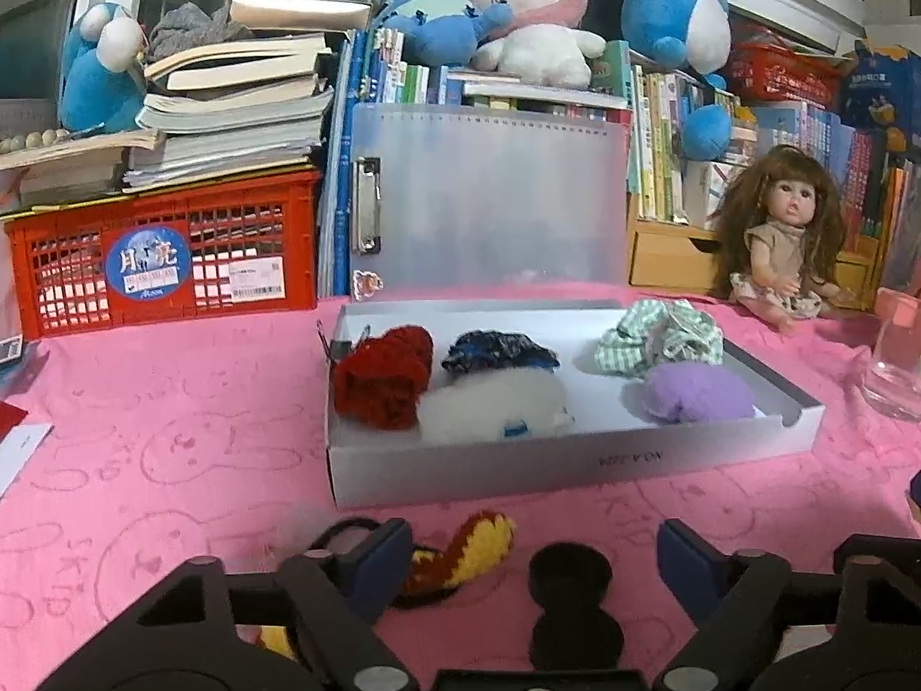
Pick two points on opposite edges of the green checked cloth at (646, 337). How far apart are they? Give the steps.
Actual size ≈ 8.8 cm
Opposite edges: (601, 337), (722, 337)
Size in pixels = 722 − 601 = 121 px
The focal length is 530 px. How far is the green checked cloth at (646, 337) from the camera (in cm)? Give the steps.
Depth = focal length × actual size / size in pixels = 530 × 8.8 / 121 = 38.5 cm
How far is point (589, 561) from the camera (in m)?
0.213
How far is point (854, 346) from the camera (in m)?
0.561
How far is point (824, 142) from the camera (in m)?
0.708
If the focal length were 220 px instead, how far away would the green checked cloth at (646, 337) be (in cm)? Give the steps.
Depth = focal length × actual size / size in pixels = 220 × 8.8 / 121 = 16.0 cm
